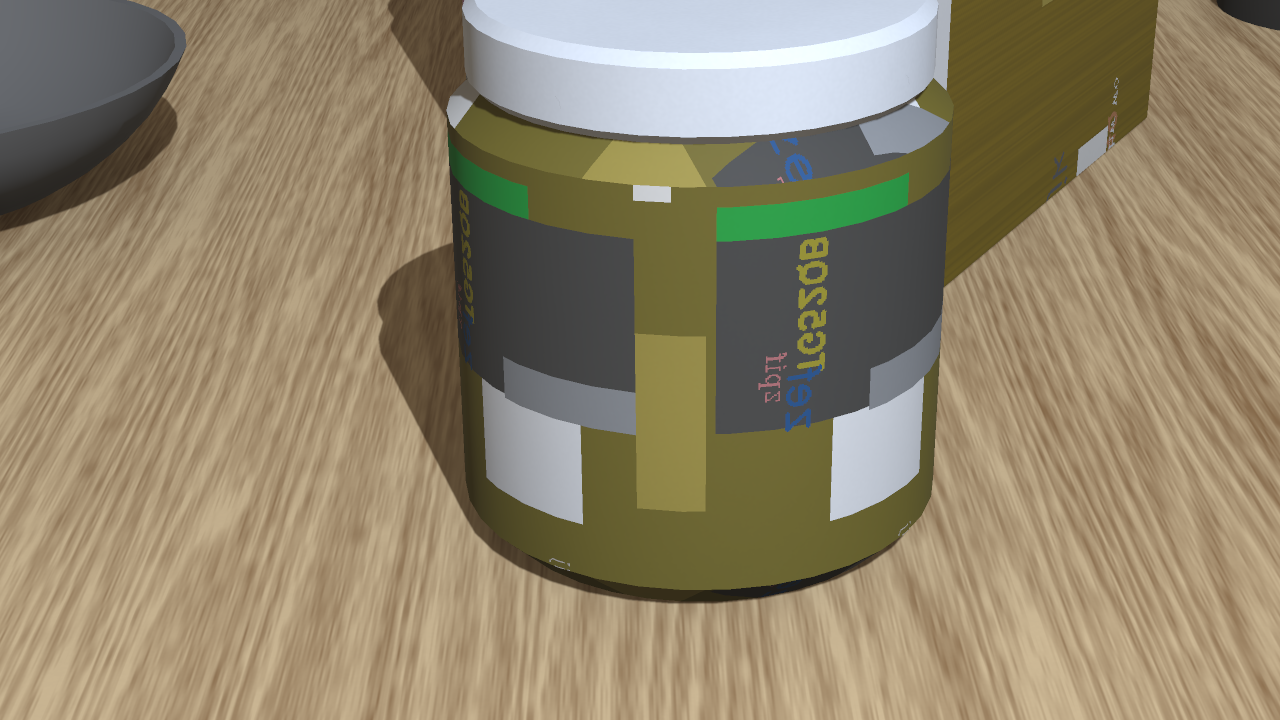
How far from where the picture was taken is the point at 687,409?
0.336 meters

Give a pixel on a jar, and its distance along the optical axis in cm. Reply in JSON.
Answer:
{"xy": [699, 284], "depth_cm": 32.7}

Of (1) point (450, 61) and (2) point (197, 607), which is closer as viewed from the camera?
(2) point (197, 607)

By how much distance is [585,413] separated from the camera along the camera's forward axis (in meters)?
0.342

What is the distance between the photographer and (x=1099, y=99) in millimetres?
556

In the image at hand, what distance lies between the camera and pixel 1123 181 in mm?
551

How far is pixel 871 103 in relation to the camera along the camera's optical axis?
329 mm

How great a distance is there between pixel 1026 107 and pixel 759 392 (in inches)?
7.84

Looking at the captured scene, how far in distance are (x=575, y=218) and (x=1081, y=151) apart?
0.261 meters

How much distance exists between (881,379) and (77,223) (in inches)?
10.42

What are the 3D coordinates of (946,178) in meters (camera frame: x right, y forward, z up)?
(0.053, 0.352, 0.031)

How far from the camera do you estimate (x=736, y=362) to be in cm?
33.3

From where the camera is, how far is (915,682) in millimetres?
335

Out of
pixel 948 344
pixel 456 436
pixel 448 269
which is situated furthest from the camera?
pixel 448 269

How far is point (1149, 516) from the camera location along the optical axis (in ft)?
1.262

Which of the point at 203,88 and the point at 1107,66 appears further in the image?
the point at 203,88

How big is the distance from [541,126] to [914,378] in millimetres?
79

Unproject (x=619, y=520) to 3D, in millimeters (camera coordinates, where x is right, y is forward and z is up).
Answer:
(-3, 348, -27)
